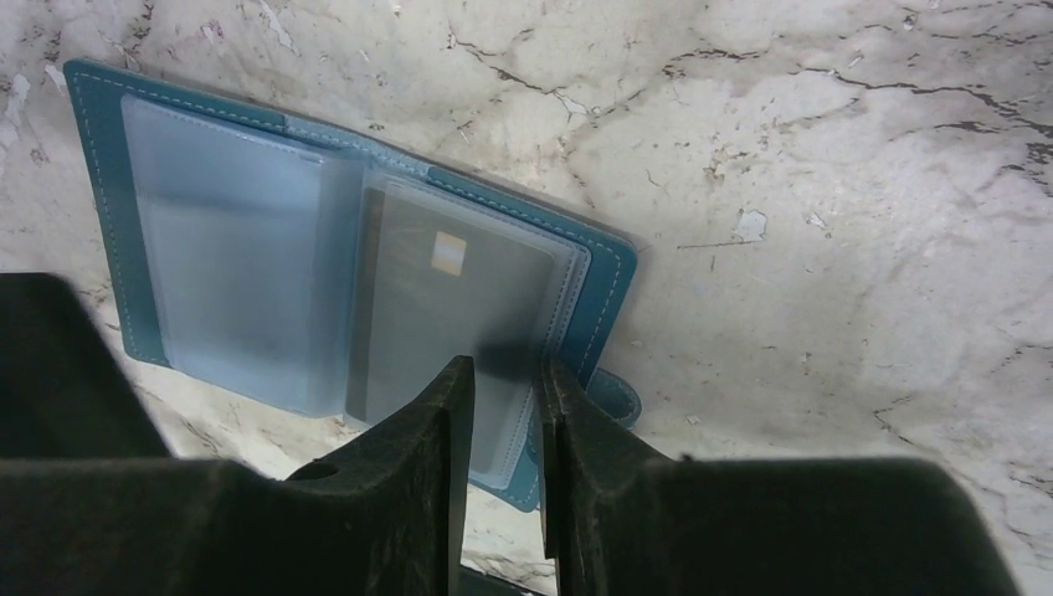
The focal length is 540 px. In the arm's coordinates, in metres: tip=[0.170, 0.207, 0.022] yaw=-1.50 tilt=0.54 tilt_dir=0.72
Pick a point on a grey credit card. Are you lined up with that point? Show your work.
Grey credit card: at (466, 276)
Going straight down, the gripper lands at: (511, 359)
Gap right in the image ≈ -0.013 m
Gap up in the image ≈ 0.024 m
Image right, in the arm's axes = (cos(yaw), sin(yaw)) = (cos(-1.50), sin(-1.50)) = (0.071, -0.997)
Image up, in the arm's axes = (-sin(yaw), cos(yaw)) = (0.997, 0.071)
Move = gap right * image right + gap up * image up = -0.013 * (0.071, -0.997) + 0.024 * (0.997, 0.071) = (0.023, 0.015) m
Target = tip + move = (0.170, 0.207) + (0.023, 0.015) = (0.193, 0.222) m
Length of the move = sqrt(0.023^2 + 0.015^2) = 0.027 m
Lined up (within 0.02 m)? 0.027 >= 0.02, so no
